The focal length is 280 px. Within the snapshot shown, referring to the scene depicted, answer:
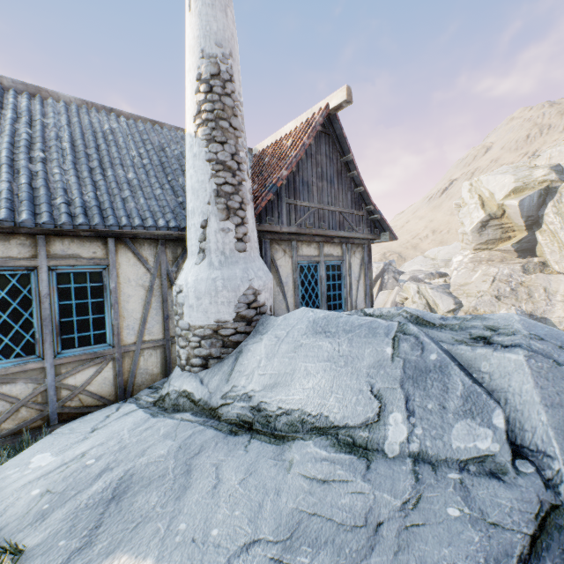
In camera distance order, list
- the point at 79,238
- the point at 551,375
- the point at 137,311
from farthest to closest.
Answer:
1. the point at 137,311
2. the point at 79,238
3. the point at 551,375

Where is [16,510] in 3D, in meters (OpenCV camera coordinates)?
(-2.22, 1.91, 2.36)

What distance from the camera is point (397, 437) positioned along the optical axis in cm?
261

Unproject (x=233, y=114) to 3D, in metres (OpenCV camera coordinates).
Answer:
(-0.80, -2.76, 4.64)

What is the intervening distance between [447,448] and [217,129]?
5030 mm

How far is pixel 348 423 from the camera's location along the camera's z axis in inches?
112

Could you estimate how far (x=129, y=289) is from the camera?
186 inches

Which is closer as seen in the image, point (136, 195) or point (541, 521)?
point (541, 521)

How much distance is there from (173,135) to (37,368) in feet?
19.1

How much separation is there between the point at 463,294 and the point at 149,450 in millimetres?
31378

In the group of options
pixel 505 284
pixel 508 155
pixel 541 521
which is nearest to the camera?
pixel 541 521

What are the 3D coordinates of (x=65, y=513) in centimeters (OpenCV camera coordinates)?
(-170, 182, 222)

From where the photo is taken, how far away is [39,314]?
4.01 metres

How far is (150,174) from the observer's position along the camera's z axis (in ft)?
18.3

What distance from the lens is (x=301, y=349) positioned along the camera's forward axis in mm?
3680

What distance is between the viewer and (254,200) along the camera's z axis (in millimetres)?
5359

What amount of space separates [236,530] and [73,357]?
361 centimetres

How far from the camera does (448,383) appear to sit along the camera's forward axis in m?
2.79

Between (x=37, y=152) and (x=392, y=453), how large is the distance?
21.0 feet

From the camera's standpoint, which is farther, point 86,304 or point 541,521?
point 86,304

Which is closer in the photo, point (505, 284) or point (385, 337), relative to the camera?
point (385, 337)

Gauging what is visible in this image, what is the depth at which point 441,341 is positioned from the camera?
11.2 feet

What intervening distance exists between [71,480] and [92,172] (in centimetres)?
457
